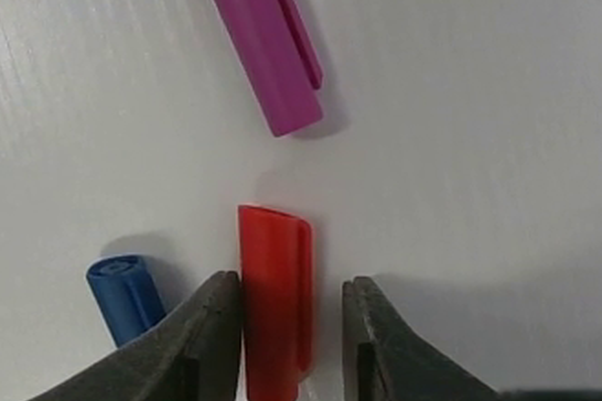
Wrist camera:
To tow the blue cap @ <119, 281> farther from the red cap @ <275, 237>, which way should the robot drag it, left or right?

left

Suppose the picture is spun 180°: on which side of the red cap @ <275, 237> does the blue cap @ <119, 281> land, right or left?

right

